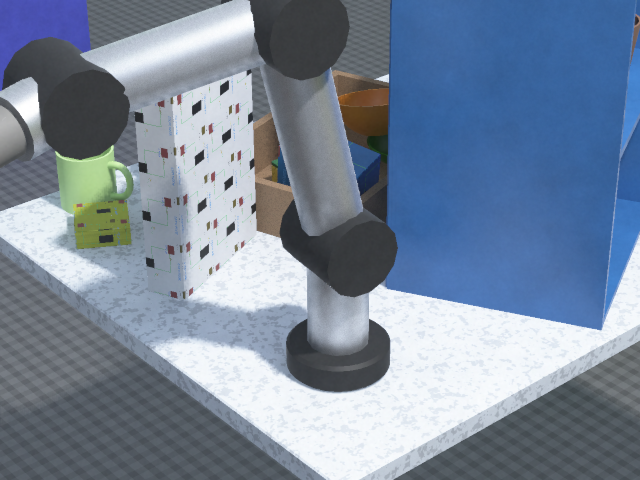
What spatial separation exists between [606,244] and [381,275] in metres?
0.28

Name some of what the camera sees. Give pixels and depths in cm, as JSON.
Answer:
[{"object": "mug", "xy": [91, 180], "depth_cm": 201.3}]

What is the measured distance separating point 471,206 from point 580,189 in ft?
0.45

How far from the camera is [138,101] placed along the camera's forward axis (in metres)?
1.44

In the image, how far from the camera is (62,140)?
1.41m

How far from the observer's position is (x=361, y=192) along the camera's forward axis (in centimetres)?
194.8

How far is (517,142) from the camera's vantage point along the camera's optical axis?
1698 mm

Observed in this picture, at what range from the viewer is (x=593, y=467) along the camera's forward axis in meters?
2.82

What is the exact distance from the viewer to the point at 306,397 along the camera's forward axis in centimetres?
166.1

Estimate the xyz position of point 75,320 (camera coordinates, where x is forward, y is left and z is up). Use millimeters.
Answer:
(3285, 548, -180)

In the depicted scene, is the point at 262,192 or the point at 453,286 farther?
the point at 262,192

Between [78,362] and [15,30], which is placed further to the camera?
[15,30]

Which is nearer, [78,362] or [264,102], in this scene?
[78,362]

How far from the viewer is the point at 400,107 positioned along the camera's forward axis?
1.73m

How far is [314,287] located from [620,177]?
594mm

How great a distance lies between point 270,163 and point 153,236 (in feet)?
1.28

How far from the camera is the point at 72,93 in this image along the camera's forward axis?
54.91 inches

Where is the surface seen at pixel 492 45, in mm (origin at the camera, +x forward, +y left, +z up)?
(1653, -195, 219)
